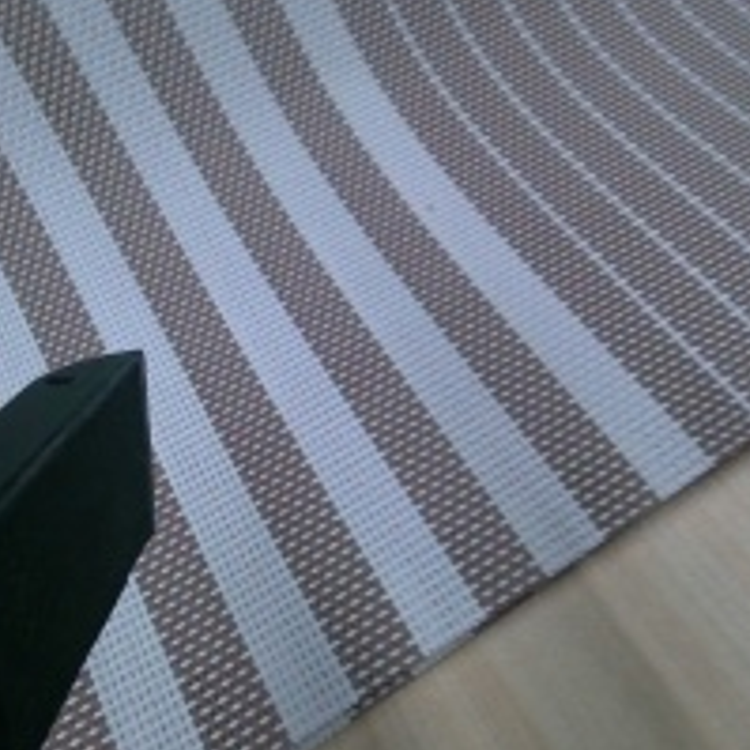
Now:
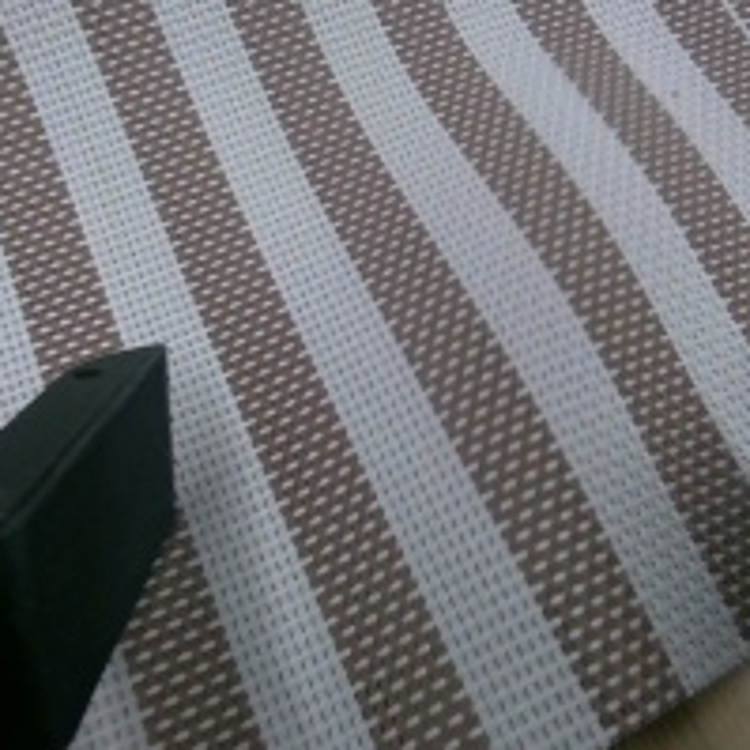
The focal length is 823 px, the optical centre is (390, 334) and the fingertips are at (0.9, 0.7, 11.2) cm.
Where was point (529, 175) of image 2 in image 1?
[306, 286]
